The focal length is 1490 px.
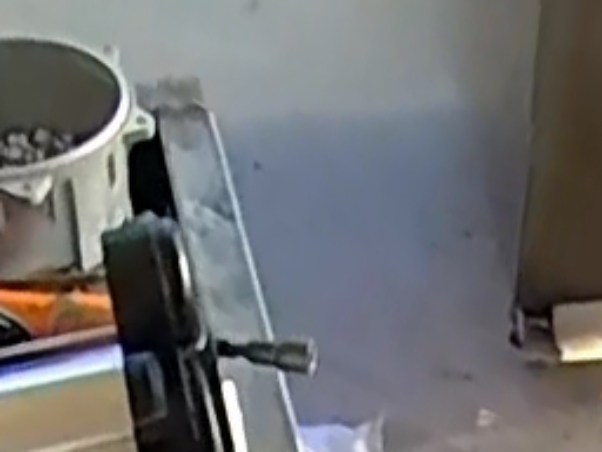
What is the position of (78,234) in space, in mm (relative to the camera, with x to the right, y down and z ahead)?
(-124, 5, 837)

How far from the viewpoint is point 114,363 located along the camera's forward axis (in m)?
0.683

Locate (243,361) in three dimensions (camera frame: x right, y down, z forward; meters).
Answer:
(-0.030, 0.071, 0.786)

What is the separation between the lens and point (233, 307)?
0.848 metres

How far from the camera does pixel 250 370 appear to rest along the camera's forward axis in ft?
2.580

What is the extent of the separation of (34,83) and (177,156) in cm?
10.7

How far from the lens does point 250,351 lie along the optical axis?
0.790 m

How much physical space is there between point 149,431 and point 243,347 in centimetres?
14.7

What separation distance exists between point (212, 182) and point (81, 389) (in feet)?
0.962

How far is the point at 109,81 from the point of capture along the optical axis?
88.7 centimetres

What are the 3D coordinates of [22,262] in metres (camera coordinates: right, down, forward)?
(-0.155, 0.020, 0.834)

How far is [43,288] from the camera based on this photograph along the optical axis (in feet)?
2.662

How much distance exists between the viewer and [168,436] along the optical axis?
0.649 metres

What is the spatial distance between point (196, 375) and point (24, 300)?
17.4cm

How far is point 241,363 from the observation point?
2.581 feet

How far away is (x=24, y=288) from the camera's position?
2.643 feet

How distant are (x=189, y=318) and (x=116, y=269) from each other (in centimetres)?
3.8
